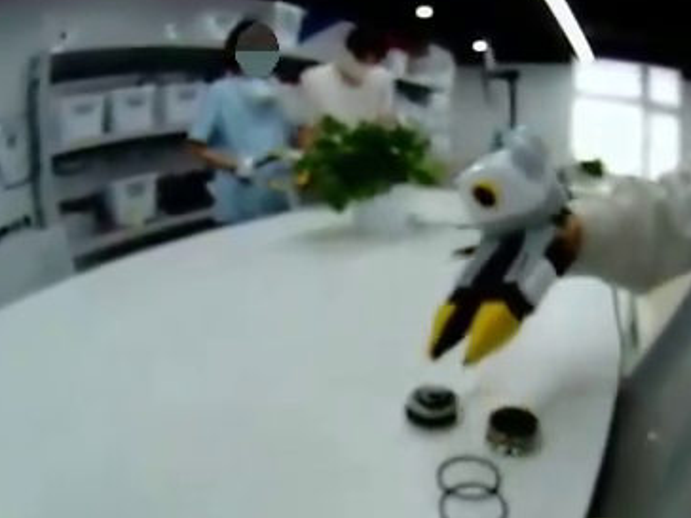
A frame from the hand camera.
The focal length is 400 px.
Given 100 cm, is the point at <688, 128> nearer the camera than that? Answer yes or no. no
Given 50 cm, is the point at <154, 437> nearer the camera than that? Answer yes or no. yes
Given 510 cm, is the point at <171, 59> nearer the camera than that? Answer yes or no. yes
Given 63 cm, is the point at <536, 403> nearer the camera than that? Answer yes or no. yes
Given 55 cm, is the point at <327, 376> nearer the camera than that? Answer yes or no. yes
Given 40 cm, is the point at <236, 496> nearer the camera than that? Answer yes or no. yes
